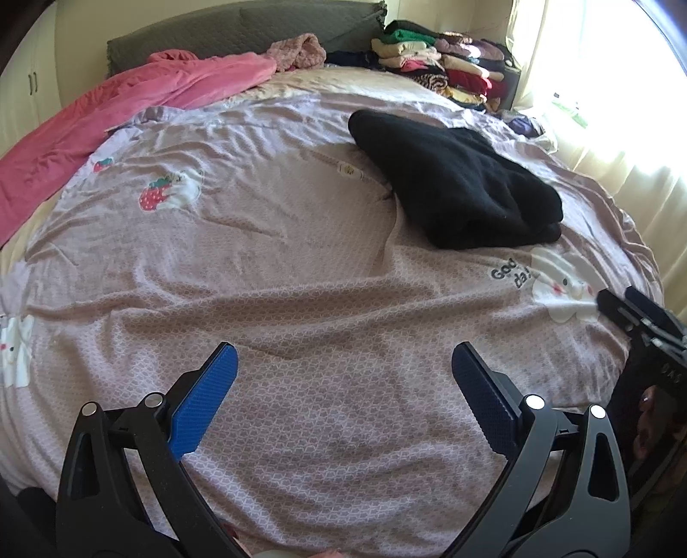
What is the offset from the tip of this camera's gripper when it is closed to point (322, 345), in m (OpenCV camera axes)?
(-0.011, 0.006, 0.016)

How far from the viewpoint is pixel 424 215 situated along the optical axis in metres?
0.201

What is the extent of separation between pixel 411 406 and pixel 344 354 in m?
0.049

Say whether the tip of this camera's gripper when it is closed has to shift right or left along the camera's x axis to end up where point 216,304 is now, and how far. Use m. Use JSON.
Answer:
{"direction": "left", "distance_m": 0.075}

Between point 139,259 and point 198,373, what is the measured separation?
163 mm

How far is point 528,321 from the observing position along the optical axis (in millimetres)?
167

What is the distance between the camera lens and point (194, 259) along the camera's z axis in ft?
0.615

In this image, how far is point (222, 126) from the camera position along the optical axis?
1.200 feet

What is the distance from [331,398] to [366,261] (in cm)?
10.5

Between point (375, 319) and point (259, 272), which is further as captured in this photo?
point (259, 272)

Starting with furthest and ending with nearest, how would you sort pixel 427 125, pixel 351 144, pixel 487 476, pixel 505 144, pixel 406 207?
pixel 505 144, pixel 351 144, pixel 427 125, pixel 406 207, pixel 487 476

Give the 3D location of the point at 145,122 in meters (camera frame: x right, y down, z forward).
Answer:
(-0.517, -0.394, 0.464)

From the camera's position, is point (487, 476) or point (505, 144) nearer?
point (487, 476)

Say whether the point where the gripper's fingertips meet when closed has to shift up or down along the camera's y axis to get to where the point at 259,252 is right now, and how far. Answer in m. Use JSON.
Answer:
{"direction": "up", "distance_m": 0.051}

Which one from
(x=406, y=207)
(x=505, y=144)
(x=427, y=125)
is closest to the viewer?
(x=406, y=207)

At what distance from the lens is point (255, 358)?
0.138m

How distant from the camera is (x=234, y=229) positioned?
0.706ft

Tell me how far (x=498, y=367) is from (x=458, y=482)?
8.0 centimetres

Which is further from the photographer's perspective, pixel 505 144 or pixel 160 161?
pixel 505 144

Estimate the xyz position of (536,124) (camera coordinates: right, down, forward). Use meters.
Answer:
(1.209, -0.928, 1.124)

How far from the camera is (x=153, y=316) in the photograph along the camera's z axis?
137mm

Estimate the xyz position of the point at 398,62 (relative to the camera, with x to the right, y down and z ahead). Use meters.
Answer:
(0.354, -1.337, 1.263)

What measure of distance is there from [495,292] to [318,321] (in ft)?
0.425

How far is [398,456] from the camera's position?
11.2 centimetres

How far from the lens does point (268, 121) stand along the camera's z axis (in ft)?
1.247

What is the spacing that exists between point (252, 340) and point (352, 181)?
8.07 inches

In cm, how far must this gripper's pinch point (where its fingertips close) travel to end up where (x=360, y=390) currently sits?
3.2
